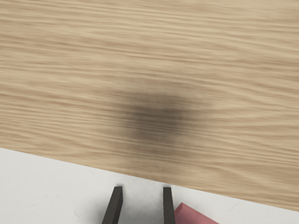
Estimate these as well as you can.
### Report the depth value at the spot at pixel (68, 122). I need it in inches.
4.6

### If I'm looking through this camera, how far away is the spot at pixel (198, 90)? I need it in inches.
4.2

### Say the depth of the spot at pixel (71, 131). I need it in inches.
4.7

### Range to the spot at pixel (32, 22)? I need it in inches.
4.0

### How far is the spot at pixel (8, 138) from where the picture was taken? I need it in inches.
4.9

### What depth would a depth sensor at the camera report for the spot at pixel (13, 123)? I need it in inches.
4.7

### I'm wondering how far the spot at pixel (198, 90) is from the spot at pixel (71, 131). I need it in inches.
3.6

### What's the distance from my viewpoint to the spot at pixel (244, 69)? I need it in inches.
4.0

